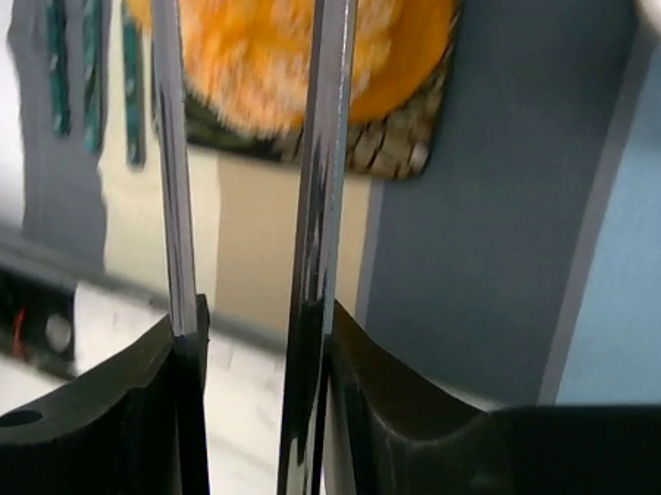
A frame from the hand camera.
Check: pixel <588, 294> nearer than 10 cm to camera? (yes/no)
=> no
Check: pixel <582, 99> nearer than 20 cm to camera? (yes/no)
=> no
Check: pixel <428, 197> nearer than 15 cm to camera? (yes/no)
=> no
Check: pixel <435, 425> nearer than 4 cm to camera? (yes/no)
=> no
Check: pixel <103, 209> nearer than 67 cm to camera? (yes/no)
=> yes
